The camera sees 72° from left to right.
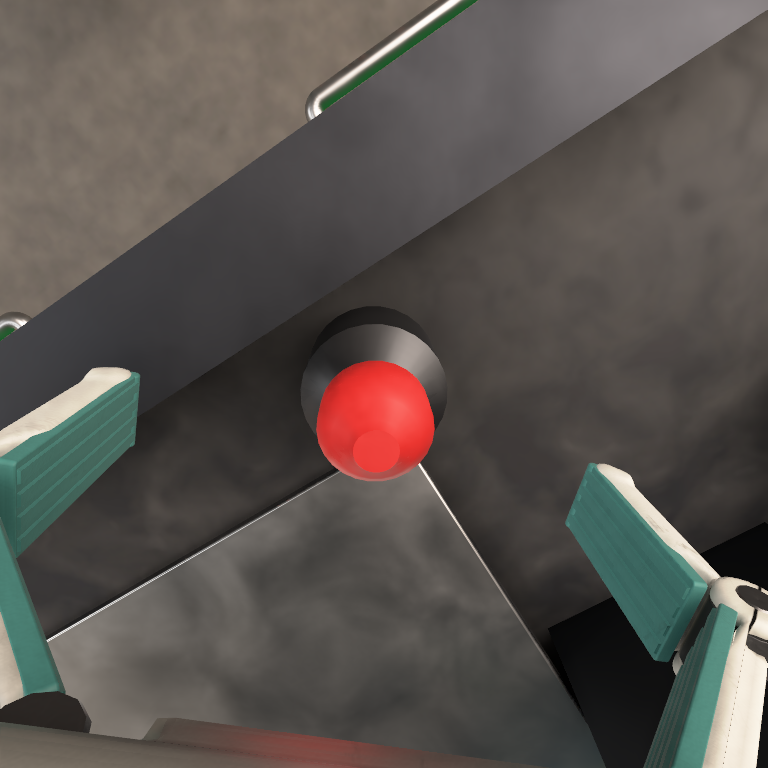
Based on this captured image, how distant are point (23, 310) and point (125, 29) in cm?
59.0

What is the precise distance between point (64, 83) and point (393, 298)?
1068 millimetres

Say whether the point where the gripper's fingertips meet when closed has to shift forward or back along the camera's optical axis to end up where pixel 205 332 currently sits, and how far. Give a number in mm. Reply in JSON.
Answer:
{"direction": "forward", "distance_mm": 24}

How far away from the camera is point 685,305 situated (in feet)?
0.848

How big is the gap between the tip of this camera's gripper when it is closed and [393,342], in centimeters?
6.0

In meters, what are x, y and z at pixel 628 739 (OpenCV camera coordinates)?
(0.116, 0.169, 0.250)

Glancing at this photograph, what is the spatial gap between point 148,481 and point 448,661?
0.639 feet

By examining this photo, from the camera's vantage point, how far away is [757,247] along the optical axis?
0.250m

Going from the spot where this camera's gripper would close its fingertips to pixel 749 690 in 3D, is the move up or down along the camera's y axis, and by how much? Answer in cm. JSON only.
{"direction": "down", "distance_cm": 3.6}

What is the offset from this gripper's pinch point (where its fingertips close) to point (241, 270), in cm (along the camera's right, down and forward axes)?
(-4.5, -6.2, 1.6)

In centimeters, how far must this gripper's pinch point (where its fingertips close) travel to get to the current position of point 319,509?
12.1

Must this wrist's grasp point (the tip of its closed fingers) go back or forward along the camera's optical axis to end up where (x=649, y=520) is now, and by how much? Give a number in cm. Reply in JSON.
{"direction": "back", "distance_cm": 2.8}

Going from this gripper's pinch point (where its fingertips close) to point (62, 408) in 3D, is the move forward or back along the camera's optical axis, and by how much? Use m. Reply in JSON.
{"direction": "back", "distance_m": 0.044}

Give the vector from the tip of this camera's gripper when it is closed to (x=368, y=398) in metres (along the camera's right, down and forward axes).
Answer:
(0.000, -0.017, 0.012)

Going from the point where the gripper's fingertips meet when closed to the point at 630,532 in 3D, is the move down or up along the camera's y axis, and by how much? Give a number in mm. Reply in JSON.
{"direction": "down", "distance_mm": 19}

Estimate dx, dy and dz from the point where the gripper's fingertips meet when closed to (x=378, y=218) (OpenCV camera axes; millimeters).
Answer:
(4, -80, 12)

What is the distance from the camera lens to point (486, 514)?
29.5cm

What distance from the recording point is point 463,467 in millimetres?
285

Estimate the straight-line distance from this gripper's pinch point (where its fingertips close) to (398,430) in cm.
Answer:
1.5

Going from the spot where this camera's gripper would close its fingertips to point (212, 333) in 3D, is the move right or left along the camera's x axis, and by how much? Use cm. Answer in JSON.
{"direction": "left", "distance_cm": 5.8}
